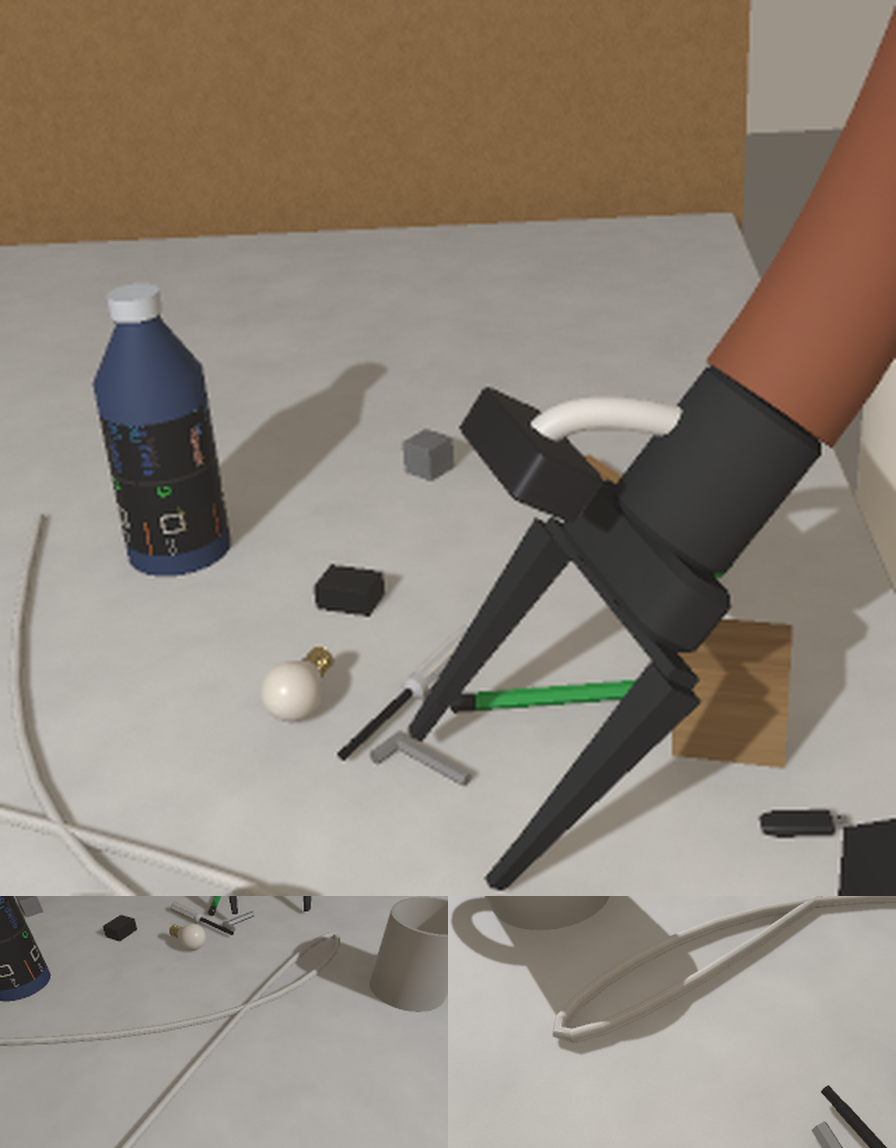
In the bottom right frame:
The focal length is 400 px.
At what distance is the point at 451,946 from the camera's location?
0.803 feet

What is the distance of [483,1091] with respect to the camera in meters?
0.188

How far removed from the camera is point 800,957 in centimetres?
22.0

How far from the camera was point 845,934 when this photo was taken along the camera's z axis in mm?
229

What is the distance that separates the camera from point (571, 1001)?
0.672 feet

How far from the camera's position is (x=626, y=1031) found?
200 millimetres

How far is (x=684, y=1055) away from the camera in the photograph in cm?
18.9
